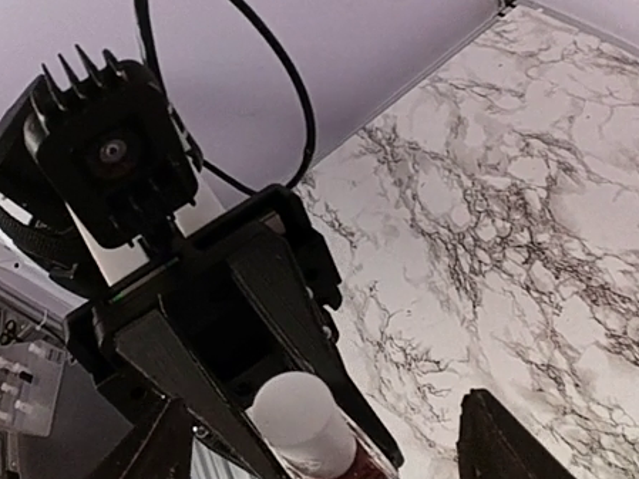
Could you tell me the side and height adjustment to line the gripper up with the white cap located at (295,411)? The horizontal and vertical correction to target the white cap located at (295,411) is 6 mm left and 9 mm up.
What is the up/down distance the TCP must travel in the tool frame to align with the small polish bottle? The up/down move of the end effector in its own frame that lines it up with the small polish bottle is 2 mm down.
